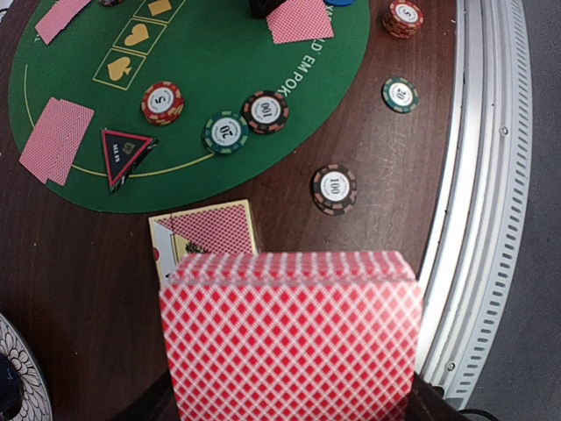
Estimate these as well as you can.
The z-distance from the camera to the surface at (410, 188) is 27 centimetres.
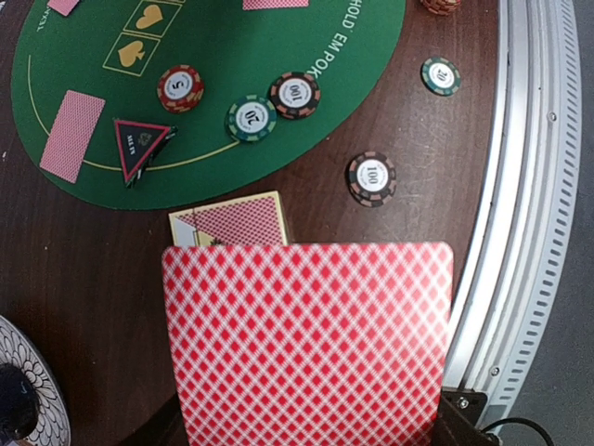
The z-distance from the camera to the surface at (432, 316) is 6 centimetres.
